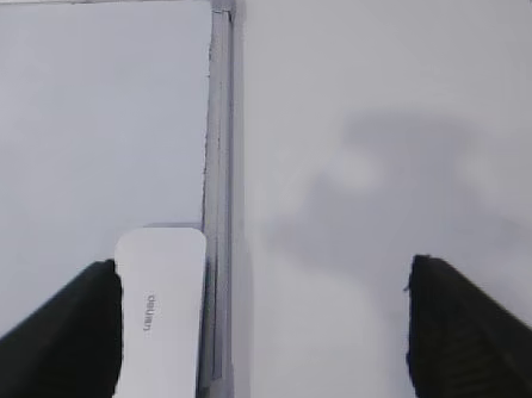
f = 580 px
left-right and up-down from the tool axis to the eraser at column 161, row 330: Left: 2 in and down: 6 in.
lens-to-eraser at column 161, row 330 distance: 14 in.
